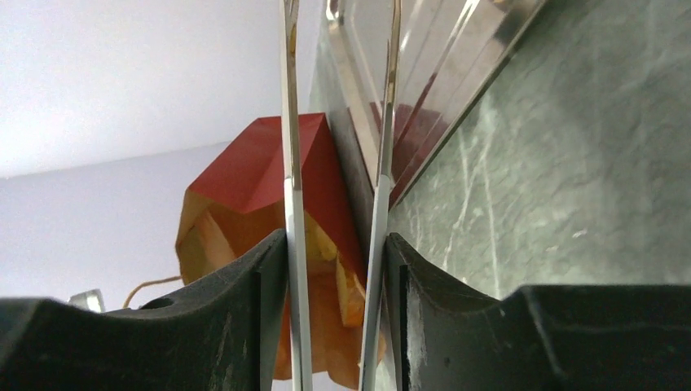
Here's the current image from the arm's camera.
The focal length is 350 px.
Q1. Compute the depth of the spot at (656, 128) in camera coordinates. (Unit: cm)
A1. 10.0

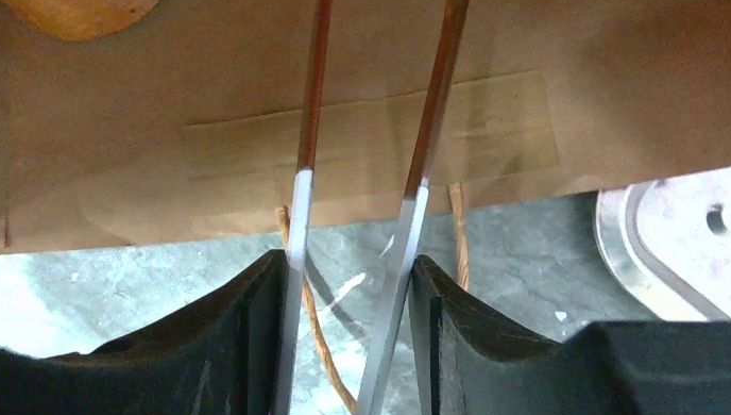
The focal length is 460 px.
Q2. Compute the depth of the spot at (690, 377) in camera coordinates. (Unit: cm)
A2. 3.2

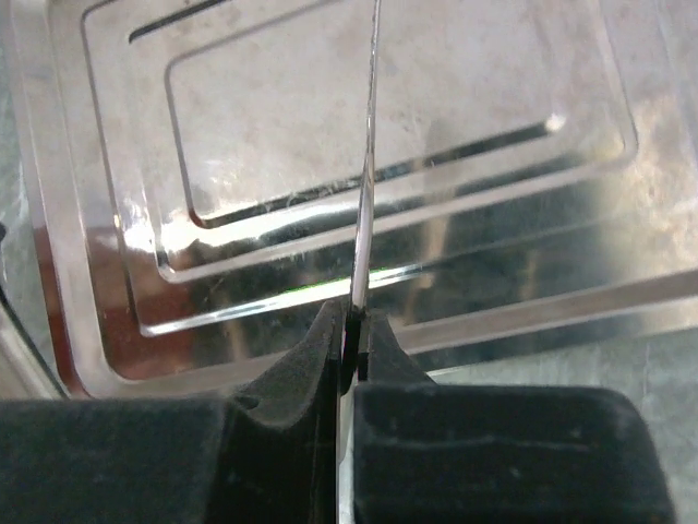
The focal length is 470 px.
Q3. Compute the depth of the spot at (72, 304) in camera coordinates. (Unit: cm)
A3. 25.2

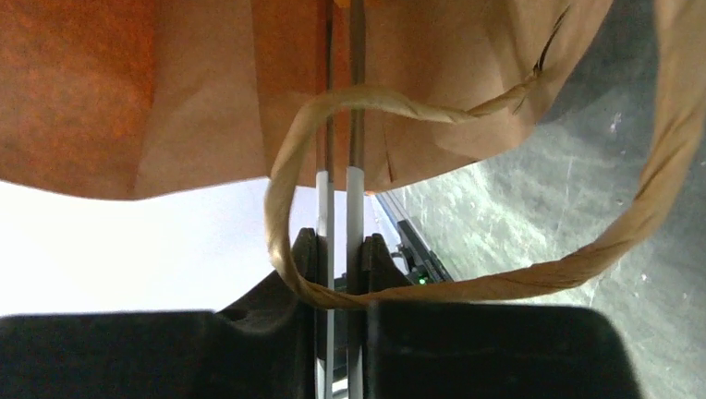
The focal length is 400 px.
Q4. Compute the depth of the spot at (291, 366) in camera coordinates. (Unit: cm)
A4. 7.1

